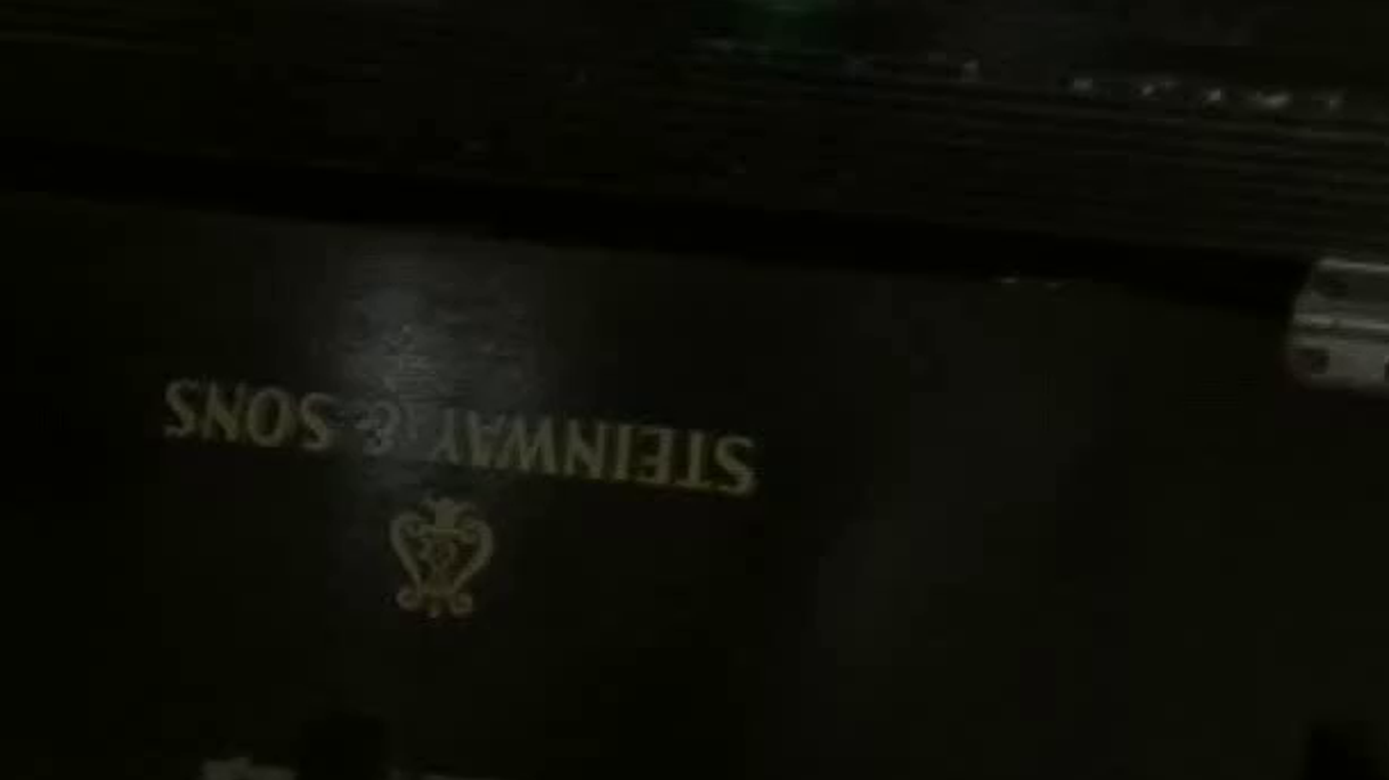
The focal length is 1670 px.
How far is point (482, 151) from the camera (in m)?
0.311
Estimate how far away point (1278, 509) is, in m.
0.303
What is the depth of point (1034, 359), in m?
0.316
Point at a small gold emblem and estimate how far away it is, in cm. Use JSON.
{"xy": [443, 557], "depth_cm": 30.8}
